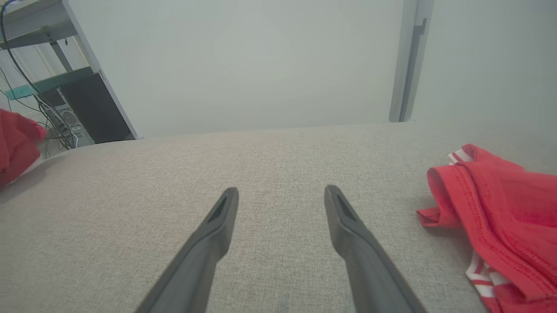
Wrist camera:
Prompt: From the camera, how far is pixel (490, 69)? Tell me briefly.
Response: 0.548 m or so.

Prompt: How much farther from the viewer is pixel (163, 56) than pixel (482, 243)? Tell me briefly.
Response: Around 0.541 m, I think.

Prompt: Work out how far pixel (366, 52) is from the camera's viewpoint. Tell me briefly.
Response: The depth is 0.583 m.

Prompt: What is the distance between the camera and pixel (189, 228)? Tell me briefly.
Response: I'd say 0.226 m.

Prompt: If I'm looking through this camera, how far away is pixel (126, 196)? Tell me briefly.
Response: About 0.291 m.

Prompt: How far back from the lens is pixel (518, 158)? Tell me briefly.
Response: Pixel (518, 158) sits about 0.259 m away.

